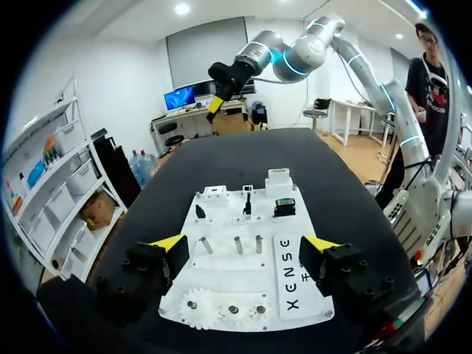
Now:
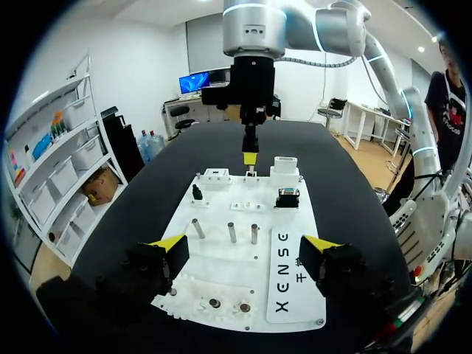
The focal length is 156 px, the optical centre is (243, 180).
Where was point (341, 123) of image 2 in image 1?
[328, 122]
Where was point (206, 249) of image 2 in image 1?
[216, 263]
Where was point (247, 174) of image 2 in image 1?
[244, 188]
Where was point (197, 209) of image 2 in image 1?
[202, 227]
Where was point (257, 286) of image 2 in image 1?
[268, 289]
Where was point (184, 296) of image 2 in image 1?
[203, 308]
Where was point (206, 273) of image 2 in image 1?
[220, 284]
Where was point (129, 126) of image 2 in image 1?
[120, 147]
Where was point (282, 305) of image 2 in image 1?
[292, 303]
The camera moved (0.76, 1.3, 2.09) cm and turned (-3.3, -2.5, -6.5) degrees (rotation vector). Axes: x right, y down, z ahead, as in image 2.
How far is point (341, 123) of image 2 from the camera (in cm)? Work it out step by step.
Same point in image 1: (328, 122)
Lens distortion: too large to triangulate
Estimated depth ≈ 245.6 cm
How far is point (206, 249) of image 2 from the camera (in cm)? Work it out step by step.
Same point in image 1: (216, 263)
Lens distortion: too large to triangulate
Estimated depth ≈ 20.9 cm
